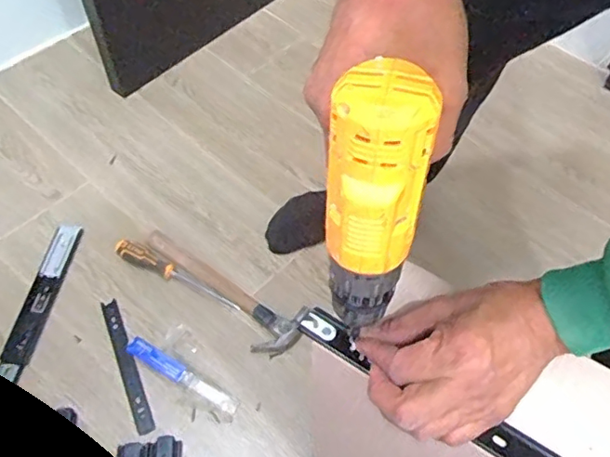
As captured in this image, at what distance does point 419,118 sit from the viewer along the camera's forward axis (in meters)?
0.25

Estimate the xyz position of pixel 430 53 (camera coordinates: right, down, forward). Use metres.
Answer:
(0.069, -0.095, 0.302)

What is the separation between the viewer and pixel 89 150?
1.08m

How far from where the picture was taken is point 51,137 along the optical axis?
3.594 ft

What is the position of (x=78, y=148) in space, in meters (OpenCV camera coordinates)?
(-0.442, -0.157, 1.084)

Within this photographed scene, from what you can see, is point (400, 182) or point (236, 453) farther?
point (236, 453)

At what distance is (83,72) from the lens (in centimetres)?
119.2

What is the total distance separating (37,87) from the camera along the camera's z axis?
1161 millimetres

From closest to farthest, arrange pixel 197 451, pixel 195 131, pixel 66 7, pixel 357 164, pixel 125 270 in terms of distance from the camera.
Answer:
pixel 357 164, pixel 197 451, pixel 125 270, pixel 195 131, pixel 66 7

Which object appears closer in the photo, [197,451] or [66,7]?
[197,451]

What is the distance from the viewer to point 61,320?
34.18 inches

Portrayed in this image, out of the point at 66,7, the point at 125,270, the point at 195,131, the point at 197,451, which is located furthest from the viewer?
the point at 66,7

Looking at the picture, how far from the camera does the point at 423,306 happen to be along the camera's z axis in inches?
16.15

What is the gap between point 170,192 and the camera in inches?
40.44

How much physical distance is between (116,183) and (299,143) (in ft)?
1.16

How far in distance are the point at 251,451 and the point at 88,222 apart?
0.49 metres

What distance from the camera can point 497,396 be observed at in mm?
369

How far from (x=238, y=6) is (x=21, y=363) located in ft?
2.94

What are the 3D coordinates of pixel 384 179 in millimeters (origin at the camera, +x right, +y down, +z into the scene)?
(38, -23, 267)

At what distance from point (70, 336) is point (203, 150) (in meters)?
0.43

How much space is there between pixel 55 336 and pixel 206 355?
9.36 inches

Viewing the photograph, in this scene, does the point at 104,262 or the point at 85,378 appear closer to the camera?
the point at 85,378

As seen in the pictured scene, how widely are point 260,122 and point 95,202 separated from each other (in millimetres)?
353
